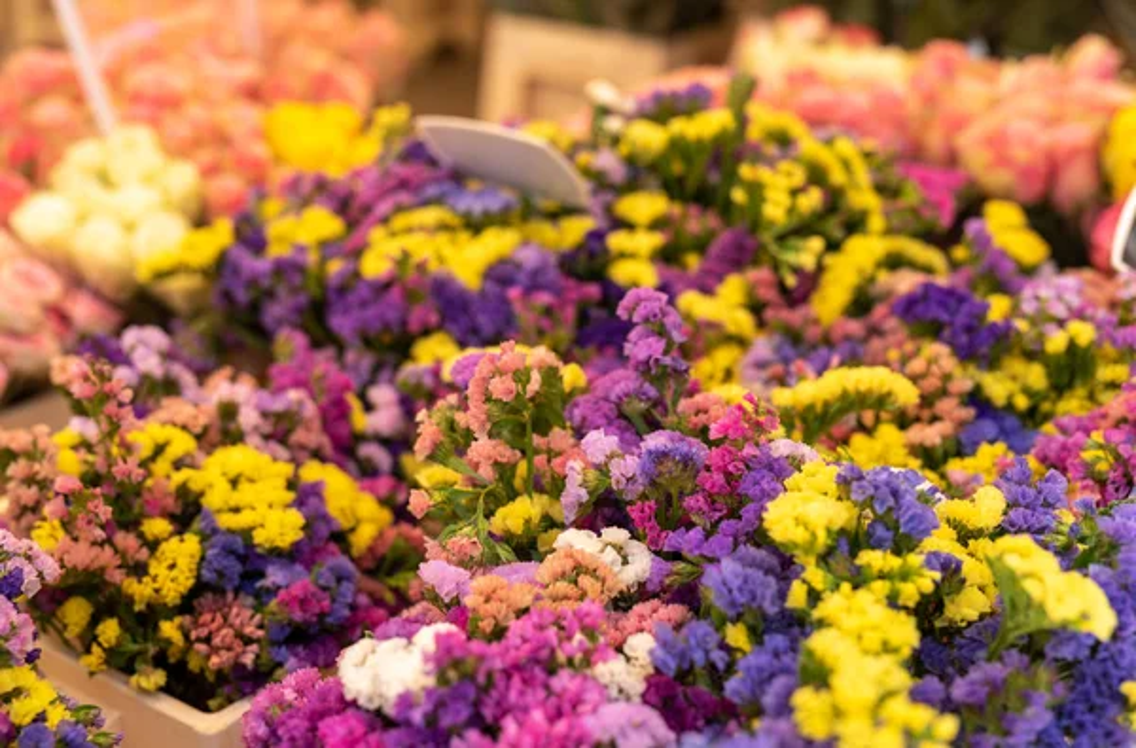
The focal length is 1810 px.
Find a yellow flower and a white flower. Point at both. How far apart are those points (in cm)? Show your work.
Yellow flower: at (849, 391), depth ≈ 104.9 cm
White flower: at (389, 667), depth ≈ 85.1 cm
Offset across the image ≈ 27.8 cm
Depth offset = 104.9 - 85.1 = 19.8 cm
Distance = √(offset across the image² + depth offset²) = √(27.8² + 19.8²) = 34.1 cm
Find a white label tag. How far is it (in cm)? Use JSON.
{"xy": [504, 158], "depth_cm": 133.9}
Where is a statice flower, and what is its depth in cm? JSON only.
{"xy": [953, 319], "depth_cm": 117.3}
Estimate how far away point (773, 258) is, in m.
1.311
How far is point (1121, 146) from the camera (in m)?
1.393
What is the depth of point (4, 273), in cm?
135.8
